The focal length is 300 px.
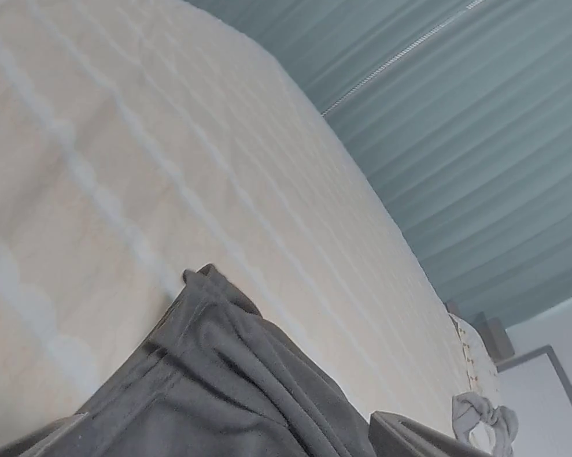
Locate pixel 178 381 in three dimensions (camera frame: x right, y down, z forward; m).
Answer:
(-0.051, 0.074, 0.127)

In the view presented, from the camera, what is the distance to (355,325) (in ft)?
1.234

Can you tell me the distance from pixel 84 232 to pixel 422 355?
67.7 centimetres

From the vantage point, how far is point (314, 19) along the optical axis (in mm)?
1477

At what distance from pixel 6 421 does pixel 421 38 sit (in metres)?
1.878

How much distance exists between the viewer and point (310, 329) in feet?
0.917

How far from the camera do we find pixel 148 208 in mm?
193

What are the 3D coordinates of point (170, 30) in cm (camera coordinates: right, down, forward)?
(-17.7, -34.1, 44.1)

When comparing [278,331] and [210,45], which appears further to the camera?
[210,45]

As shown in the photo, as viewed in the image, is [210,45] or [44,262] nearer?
[44,262]

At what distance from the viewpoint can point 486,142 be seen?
57.70 inches

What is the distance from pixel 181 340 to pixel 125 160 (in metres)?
0.139

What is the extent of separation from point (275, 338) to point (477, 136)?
172.4 centimetres

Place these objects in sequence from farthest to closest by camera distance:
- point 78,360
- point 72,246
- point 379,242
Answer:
point 379,242, point 72,246, point 78,360

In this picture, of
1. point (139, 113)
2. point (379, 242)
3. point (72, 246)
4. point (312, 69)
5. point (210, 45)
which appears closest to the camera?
point (72, 246)

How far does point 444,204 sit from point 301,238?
1517 millimetres

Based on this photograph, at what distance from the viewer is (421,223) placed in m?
1.677

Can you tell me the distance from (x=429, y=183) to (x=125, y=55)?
1627 millimetres

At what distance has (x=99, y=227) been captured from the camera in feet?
0.498

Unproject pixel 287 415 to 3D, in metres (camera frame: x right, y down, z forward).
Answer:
(0.005, 0.120, 0.172)

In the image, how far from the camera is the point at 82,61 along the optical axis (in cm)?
21.4

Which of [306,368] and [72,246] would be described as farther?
[306,368]

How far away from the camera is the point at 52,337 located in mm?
101
